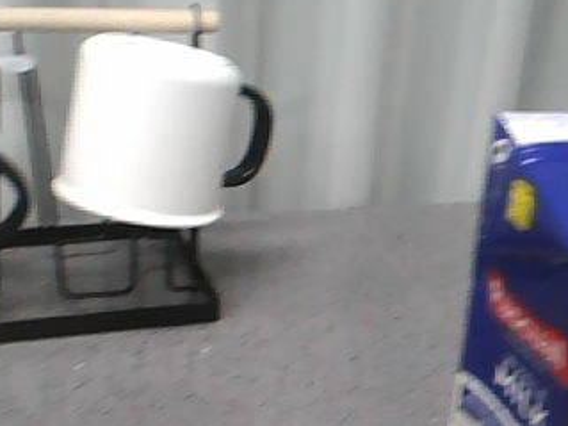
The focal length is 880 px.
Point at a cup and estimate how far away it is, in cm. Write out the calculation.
Position in the image: (152, 100)
Edges: (148, 224), (184, 44)
Apparent span = sqrt((184 - 148)**2 + (224 - 44)**2) = 184 px
Real span ~ 9.3 cm
Distance from the camera = focal length * real span / apparent span = 880 * 9.3 / 184 = 44.5 cm
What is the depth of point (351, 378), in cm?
49.5
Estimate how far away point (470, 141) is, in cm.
72.9
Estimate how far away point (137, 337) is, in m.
0.51
